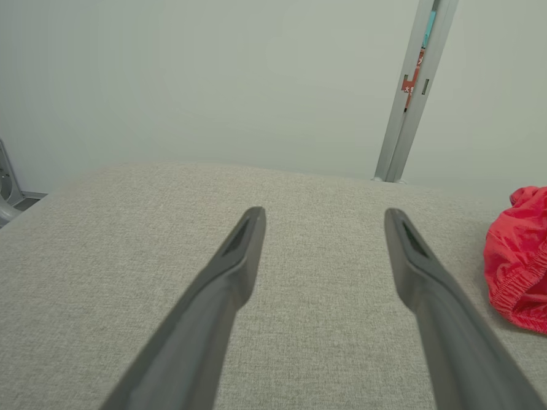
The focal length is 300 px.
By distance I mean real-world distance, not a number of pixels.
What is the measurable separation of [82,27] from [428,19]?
2.377 ft

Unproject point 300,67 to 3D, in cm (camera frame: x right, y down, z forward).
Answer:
(6.0, -30.2, 65.1)

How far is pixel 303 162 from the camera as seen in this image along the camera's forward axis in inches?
30.16

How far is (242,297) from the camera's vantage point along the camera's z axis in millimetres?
86

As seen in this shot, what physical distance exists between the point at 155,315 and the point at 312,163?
23.44 inches

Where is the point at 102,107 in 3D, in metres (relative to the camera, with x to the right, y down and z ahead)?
(-0.397, -0.231, 0.750)

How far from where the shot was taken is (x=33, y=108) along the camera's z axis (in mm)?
771

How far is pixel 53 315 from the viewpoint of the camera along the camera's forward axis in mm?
235

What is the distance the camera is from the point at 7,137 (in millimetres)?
817

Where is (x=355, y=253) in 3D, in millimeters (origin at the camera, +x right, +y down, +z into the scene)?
(82, 49, 294)

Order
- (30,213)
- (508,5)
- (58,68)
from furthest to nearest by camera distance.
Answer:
(58,68), (508,5), (30,213)

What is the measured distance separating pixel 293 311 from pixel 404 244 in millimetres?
172

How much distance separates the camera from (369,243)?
30.9 cm

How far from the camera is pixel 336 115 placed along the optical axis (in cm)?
69.5

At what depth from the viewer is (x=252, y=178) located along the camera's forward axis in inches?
16.87

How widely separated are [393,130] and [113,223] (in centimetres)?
62.0

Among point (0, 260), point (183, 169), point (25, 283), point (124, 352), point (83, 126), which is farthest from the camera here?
point (83, 126)

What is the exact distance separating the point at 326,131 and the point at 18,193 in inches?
33.60

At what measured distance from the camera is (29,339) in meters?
0.217

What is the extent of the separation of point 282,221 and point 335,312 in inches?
4.98

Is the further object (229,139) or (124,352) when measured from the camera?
(229,139)

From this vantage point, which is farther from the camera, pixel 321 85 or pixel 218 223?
pixel 321 85

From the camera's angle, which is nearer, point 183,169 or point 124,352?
point 124,352
